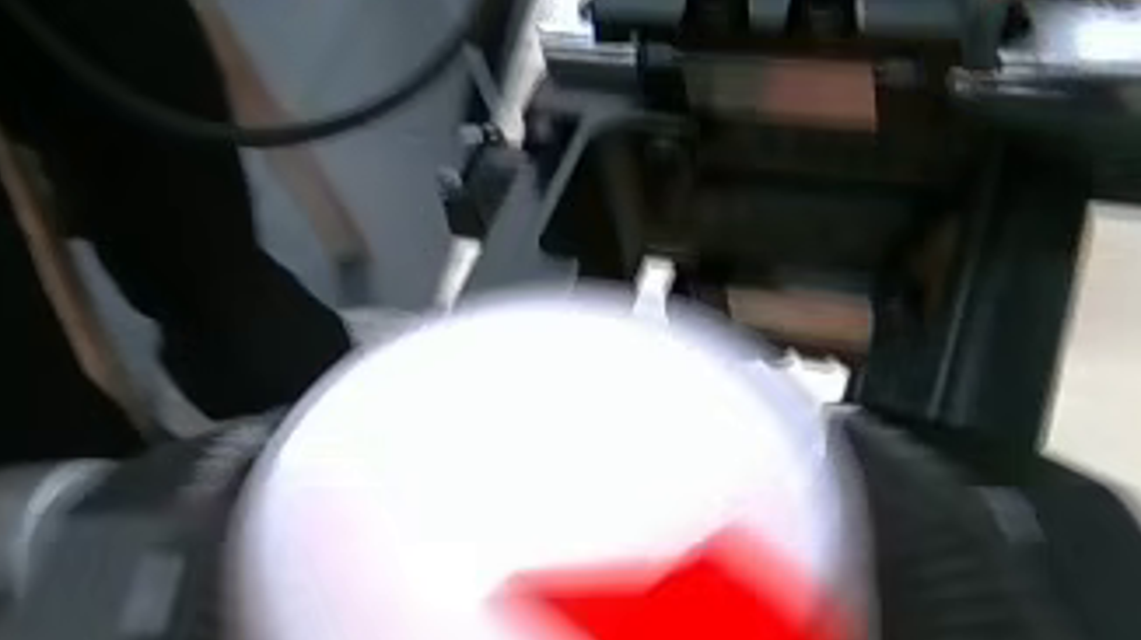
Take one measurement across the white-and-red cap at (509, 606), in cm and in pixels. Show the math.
Real size ≈ 3.7 cm
Edge pixels: (232, 606), (862, 606)
Size in the image = 862 − 232 = 630 px
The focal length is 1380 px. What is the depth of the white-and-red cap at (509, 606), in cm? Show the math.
Depth = focal length × real size / size in the image = 1380 × 3.7 / 630 = 8.1 cm
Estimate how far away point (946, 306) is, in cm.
12.9
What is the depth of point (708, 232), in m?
0.156
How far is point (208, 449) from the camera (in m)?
0.092
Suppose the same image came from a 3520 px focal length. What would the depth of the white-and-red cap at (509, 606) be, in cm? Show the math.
Depth = focal length × real size / size in the image = 3520 × 3.7 / 630 = 20.7 cm
